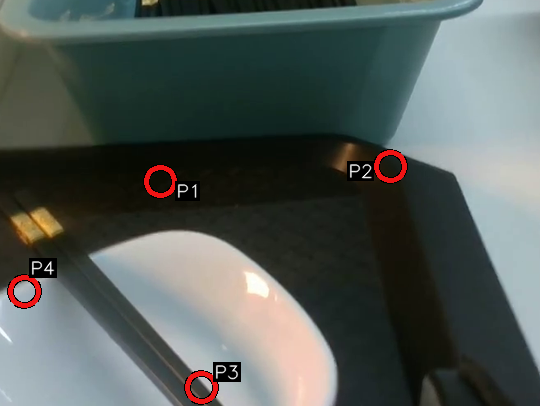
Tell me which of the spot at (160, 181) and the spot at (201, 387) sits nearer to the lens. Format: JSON {"estimate": "spot at (201, 387)"}
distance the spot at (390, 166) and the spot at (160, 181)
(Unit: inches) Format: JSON {"estimate_in": 4.8}
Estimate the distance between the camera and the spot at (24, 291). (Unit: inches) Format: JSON {"estimate_in": 11.9}
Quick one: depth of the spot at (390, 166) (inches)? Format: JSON {"estimate_in": 14.6}
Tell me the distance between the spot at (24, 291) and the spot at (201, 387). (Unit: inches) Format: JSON {"estimate_in": 3.4}
